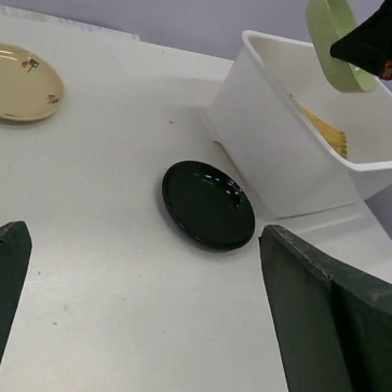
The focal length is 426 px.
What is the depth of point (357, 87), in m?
0.482
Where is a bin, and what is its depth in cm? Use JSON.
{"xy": [296, 160], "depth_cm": 56.9}
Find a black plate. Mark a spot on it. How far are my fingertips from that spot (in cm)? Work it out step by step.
Where the fingertips would meet: pixel (143, 233), depth: about 14.9 cm
Black plate: pixel (209, 204), depth: about 60.4 cm
Forward = object depth - fingertip depth = 60.4 - 14.9 = 45.5 cm
Right of the fingertips: about 7.8 cm
Down from the fingertips: about 1.1 cm
Distance = sqrt(forward^2 + right^2 + down^2) = sqrt(45.5^2 + 7.8^2 + 1.1^2) = 46.2 cm
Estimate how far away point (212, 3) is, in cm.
85.4
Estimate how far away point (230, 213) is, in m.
0.611
